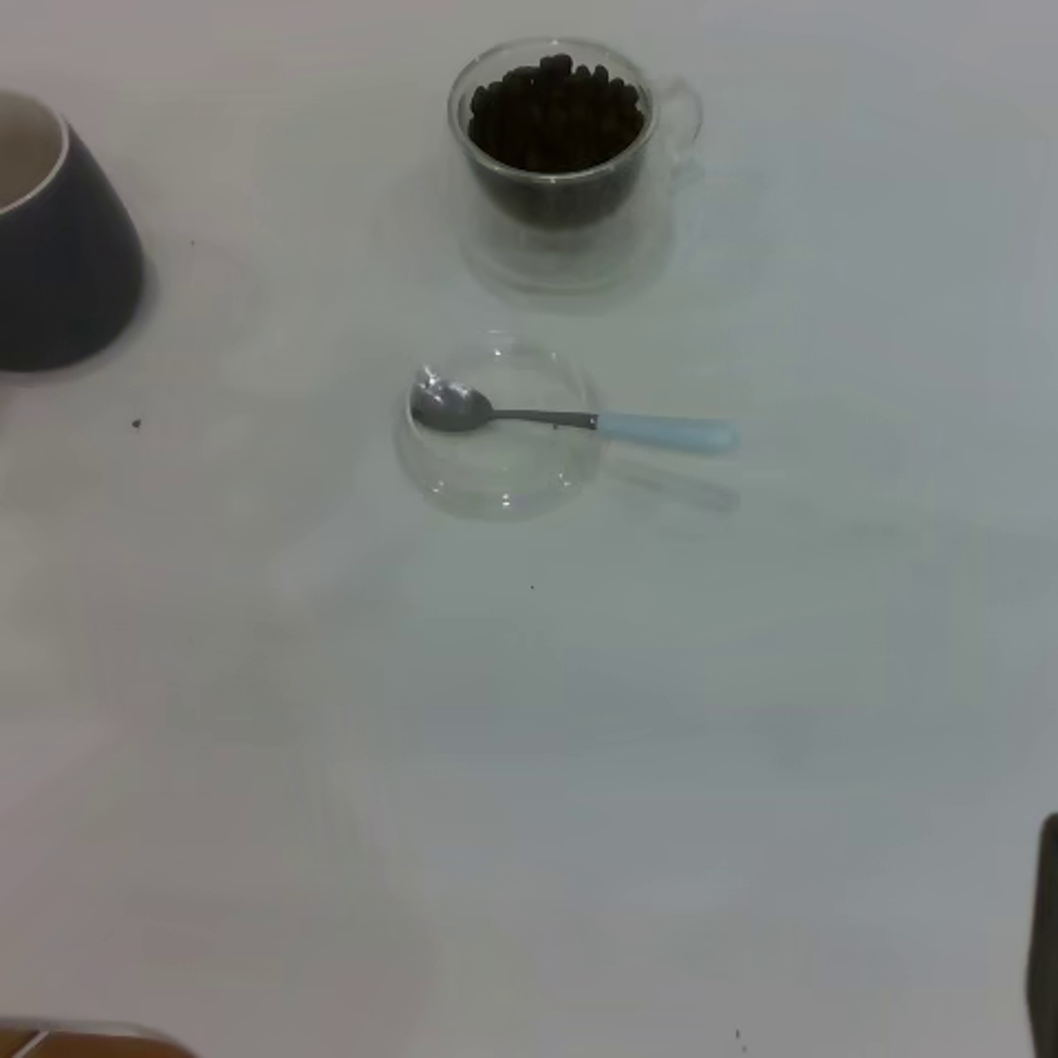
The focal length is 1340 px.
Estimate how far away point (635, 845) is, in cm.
46.9
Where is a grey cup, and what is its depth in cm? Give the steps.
Position in the image: (58, 265)
Opposite edges: (72, 126), (72, 364)
Apparent size = 364 - 126 = 238 px
Physical size ≈ 9.8 cm
Depth = focal length * physical size / apparent size = 1340 * 9.8 / 238 = 55.2 cm
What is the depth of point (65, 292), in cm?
53.7
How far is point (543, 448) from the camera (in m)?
0.557
